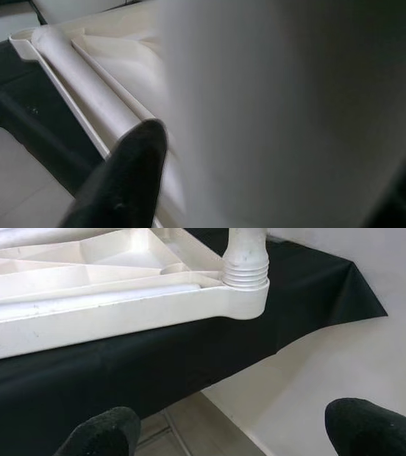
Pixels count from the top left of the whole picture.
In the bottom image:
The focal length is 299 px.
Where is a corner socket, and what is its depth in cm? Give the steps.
Position in the image: (245, 270)
Edges: (227, 247), (266, 248)
Size in the image = √((266 − 227)² + (248 − 247)²) = 39 px
Real size ≈ 4.0 cm
Distance = focal length × real size ÷ size in the image = 299 × 4.0 ÷ 39 = 30.7 cm
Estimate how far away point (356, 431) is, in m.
0.082
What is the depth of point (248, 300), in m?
0.332
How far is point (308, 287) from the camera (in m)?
0.433
